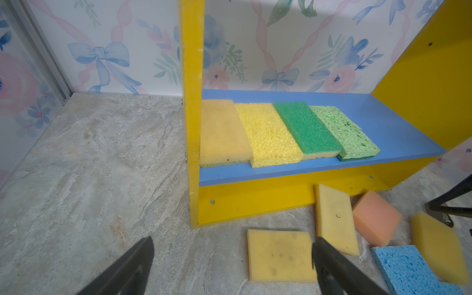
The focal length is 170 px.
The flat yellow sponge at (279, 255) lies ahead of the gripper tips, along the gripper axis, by 10.9 centimeters.
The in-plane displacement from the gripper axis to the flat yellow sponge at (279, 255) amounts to 8.1 centimeters right and 17.5 centimeters down.
